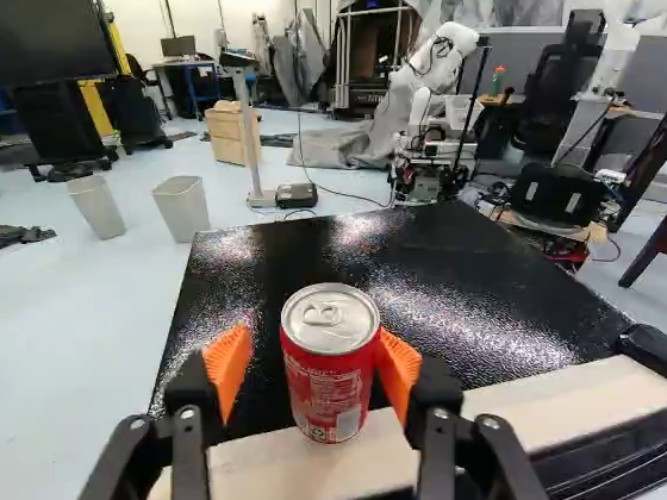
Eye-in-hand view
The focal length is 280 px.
Compute the real length of the red drink can. Measure in inches. Just the number.
Answer: 4.4
For a two-finger grasp, how wide is the red drink can (inches)? Just the number.
Answer: 2.0
Could you estimate how far the red drink can is from the camera (inches)? Just the number.
Answer: 6.0
